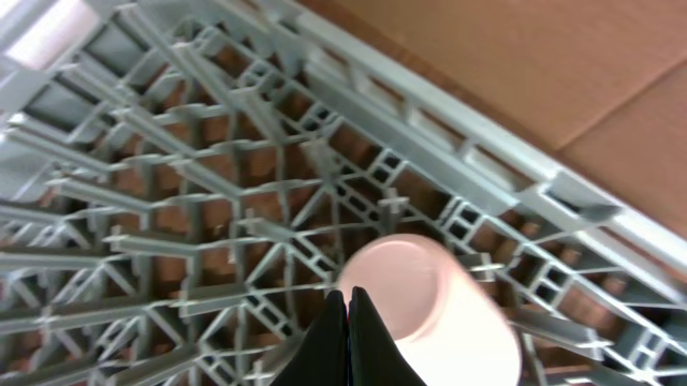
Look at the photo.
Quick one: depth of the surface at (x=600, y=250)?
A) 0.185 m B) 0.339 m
A)
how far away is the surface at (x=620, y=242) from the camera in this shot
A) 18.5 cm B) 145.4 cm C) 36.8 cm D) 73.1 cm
A)
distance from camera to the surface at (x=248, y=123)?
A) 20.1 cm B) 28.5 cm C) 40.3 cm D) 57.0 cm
B)
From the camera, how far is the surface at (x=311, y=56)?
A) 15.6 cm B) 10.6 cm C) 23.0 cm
C)
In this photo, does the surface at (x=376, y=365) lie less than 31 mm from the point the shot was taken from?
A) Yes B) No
B)
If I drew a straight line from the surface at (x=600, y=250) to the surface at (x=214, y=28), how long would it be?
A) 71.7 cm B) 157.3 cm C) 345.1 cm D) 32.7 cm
D)
